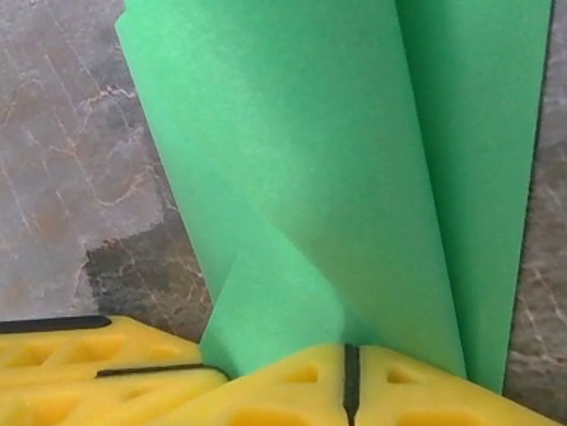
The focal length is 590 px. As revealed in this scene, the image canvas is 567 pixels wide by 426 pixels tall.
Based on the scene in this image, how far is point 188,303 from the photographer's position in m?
0.122

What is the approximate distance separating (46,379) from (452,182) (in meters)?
0.079

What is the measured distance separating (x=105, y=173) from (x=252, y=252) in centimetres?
4.5

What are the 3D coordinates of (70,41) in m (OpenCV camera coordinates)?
(-0.041, -0.034, 0.119)

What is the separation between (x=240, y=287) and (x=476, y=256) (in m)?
0.044

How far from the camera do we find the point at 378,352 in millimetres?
87

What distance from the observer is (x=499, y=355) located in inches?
3.04

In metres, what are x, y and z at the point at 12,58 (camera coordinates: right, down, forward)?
(-0.059, -0.034, 0.135)

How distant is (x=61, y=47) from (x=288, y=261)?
6.8cm

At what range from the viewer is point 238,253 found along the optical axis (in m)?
0.101

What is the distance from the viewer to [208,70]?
72 mm

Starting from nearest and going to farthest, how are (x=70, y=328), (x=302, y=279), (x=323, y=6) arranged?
(x=323, y=6) < (x=302, y=279) < (x=70, y=328)

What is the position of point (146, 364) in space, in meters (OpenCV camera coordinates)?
(-0.024, 0.027, 0.113)

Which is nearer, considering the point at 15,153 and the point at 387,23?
the point at 387,23

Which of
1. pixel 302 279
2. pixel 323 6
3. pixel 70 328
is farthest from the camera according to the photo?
pixel 70 328

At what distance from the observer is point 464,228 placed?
0.073 meters

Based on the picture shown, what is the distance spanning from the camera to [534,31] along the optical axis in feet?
0.195

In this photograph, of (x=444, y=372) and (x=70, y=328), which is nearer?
(x=444, y=372)

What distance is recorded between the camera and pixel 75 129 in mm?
128

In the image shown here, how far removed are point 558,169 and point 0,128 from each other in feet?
0.433

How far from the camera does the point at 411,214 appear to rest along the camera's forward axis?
0.242 feet

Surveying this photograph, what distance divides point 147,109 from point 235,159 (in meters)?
0.035
